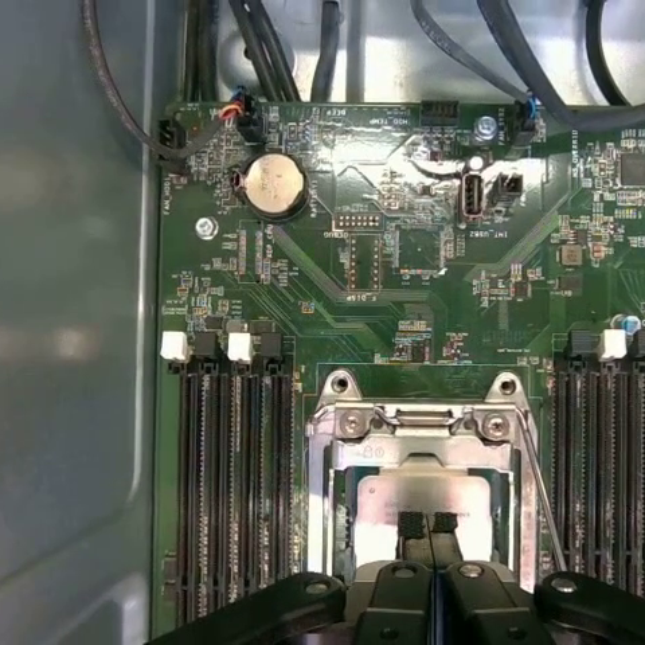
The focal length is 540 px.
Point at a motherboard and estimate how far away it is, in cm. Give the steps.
Position in the image: (366, 255)
Edges: (492, 552), (499, 105)
Size in pixels = √((499 − 492)² + (552 − 105)²) = 447 px
True size ≈ 14.9 cm
Depth = focal length × true size / size in pixels = 540 × 14.9 / 447 = 18.0 cm
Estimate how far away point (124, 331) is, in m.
0.165
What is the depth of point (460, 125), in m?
0.182
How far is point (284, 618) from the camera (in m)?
0.094
